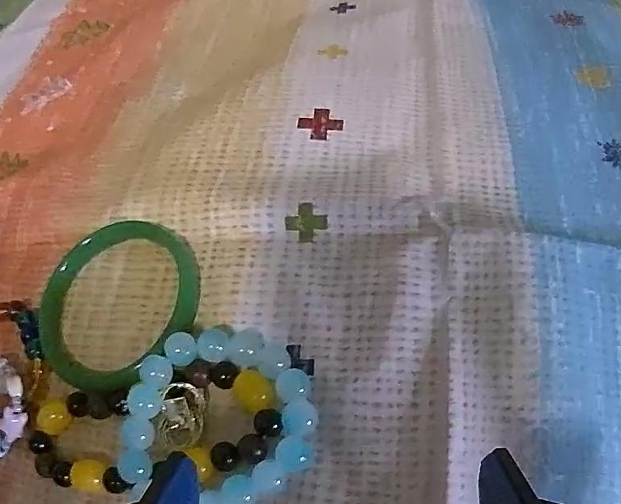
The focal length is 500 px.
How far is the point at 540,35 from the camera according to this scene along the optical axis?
0.846 ft

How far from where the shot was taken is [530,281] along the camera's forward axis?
6.60 inches

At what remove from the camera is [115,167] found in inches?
9.21

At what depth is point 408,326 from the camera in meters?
0.165

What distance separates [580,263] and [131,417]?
0.562 ft

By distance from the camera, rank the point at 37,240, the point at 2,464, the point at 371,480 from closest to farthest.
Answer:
1. the point at 371,480
2. the point at 2,464
3. the point at 37,240

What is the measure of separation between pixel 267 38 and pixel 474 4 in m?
0.131

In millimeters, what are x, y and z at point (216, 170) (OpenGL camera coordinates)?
(-42, 37, -217)

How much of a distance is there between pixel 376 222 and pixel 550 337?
0.077 m

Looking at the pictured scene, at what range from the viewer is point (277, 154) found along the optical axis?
217mm

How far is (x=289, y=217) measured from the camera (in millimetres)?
196

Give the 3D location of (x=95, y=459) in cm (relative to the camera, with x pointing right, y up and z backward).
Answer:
(-8.0, -7.2, -15.8)

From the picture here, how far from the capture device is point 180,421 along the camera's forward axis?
0.521 feet

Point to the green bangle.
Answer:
[120, 305]

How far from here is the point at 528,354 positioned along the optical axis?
0.504 ft

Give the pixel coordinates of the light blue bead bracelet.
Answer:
(226, 425)

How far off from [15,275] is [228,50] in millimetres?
169

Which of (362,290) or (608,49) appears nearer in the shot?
(362,290)
